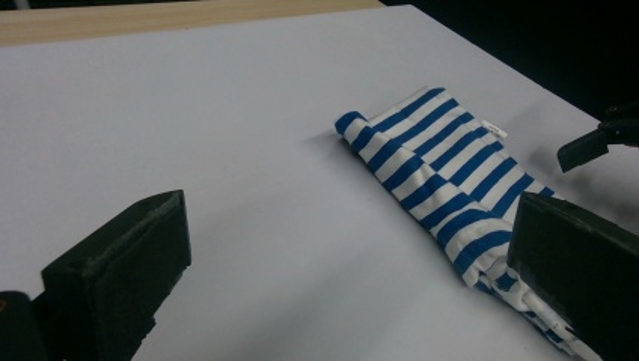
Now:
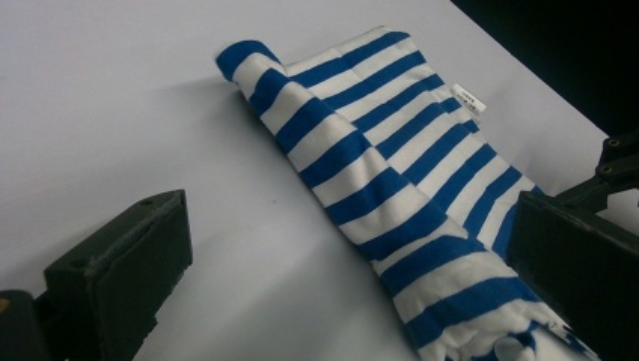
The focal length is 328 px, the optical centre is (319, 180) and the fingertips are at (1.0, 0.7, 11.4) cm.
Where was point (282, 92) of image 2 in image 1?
[373, 138]
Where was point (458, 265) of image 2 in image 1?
[480, 224]
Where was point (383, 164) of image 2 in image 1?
[433, 172]
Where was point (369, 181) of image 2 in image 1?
[425, 181]
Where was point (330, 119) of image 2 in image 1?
[400, 150]
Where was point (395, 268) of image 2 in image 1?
[443, 229]
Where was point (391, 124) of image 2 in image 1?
[438, 150]
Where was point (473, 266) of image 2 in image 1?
[490, 225]
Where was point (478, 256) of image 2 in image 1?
[493, 220]
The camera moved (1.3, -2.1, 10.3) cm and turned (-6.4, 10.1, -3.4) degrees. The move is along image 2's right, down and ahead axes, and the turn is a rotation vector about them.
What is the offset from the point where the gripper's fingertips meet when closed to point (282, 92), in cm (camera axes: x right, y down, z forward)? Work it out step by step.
In image 1: (373, 138)
Lens distortion: small
Corrected for the turn = (373, 138) rotated by (6.4, -10.1, 3.4) degrees = (319, 102)
Shift in x = 319 − 282 = 37 px
Pixels from centre = 319 − 319 = 0 px
Depth = (focal length × move right − pixels from centre × move ahead) / shift = (328 × 1.3 − 0 × 10.3) / 37 = (426.4 − 0) / 37 = 426.4 / 37 = 11.5 cm
Right of the camera = (x − centre x) × depth / focal length = (282 − 319) × 11.5 / 328 = -1.3 cm
Down from the camera = (y − centre y) × depth / focal length = (92 − 180) × 11.5 / 328 = -3.1 cm
Offset = (right, down, depth) − fingertips = (-1.3, -3.1, 11.5) − (1.0, 0.7, 11.4) = (-2.3, -3.8, 0.1) cm
Would closing now pinch that exact spot? no
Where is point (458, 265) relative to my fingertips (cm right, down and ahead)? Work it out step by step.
In image 1: (480, 224)
Lens distortion: small
Corrected for the turn = (480, 224) rotated by (6.4, -10.1, 3.4) degrees = (411, 192)
Shift in y = 192 − 265 = -73 px
Pixels from centre = 192 − 180 = 12 px
Depth = (focal length × move down − pixels from centre × move ahead) / shift = (328 × (-2.1) − 12 × 10.3) / (-73) = (-688.8 − 123.6) / (-73) = -812.4 / (-73) = 11.1 cm
Right of the camera = (x − centre x) × depth / focal length = (458 − 319) × 11.1 / 328 = 4.7 cm
Down from the camera = (y − centre y) × depth / focal length = (265 − 180) × 11.1 / 328 = 2.9 cm
Offset = (right, down, depth) − fingertips = (4.7, 2.9, 11.1) − (1.0, 0.7, 11.4) = (3.7, 2.2, -0.3) cm
Would closing now pinch that exact spot? no
